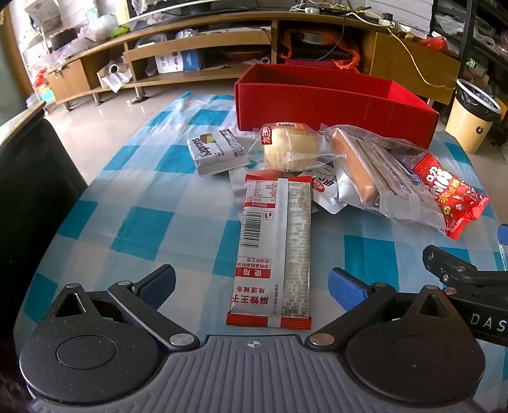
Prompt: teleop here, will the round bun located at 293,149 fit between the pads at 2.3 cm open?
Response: no

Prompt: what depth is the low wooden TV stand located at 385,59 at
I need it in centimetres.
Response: roughly 68 cm

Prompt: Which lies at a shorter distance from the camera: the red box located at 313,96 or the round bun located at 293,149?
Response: the round bun

